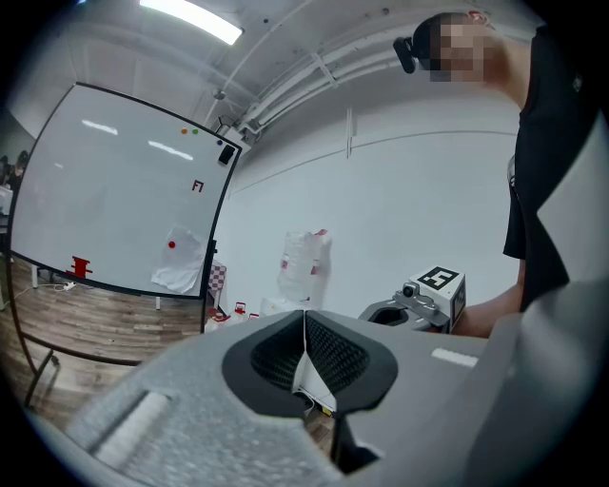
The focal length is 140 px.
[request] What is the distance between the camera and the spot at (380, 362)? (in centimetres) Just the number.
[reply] 4.1
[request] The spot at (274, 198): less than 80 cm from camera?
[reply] no
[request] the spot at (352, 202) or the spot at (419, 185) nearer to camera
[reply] spot at (419, 185)
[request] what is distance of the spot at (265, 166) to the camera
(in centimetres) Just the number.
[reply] 208.5
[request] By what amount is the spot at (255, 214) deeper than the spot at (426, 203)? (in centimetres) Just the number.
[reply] 123.5
